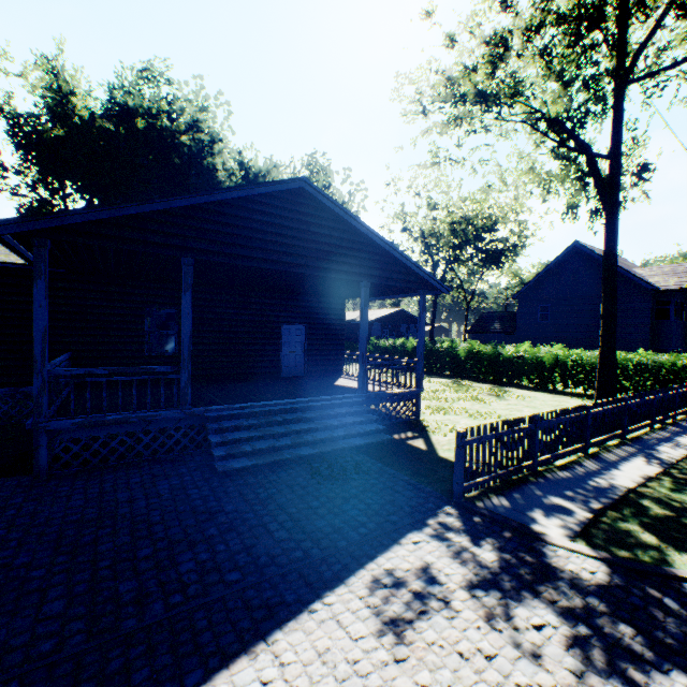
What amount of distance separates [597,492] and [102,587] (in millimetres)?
7844

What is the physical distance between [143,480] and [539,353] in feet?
68.1

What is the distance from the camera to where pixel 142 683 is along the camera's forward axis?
2.79m

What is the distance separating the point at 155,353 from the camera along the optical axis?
11.8m

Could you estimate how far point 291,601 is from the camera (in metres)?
3.69

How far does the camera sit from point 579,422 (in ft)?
28.2

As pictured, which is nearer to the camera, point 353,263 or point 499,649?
point 499,649

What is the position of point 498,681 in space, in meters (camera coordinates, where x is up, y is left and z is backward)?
(-2.82, -1.30, -2.87)

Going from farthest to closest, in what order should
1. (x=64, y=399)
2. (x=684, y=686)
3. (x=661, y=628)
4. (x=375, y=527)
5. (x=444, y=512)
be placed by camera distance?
1. (x=64, y=399)
2. (x=444, y=512)
3. (x=375, y=527)
4. (x=661, y=628)
5. (x=684, y=686)

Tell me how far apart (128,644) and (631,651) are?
183 inches

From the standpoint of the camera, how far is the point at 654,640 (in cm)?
332

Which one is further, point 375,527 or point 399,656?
point 375,527

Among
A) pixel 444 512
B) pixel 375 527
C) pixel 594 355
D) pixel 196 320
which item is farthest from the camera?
pixel 594 355

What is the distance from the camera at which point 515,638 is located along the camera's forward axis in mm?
3283

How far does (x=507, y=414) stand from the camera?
13.0 m

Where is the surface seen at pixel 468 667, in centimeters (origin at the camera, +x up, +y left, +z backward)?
(-280, -108, -297)

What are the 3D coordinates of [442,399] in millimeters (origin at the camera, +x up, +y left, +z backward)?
(-2548, -4490, -15531)

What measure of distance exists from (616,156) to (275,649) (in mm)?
19445

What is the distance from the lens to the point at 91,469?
6.90 m

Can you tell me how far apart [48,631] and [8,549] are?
193cm

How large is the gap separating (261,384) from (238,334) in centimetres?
244

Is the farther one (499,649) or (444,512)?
(444,512)

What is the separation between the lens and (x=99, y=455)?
22.9 ft
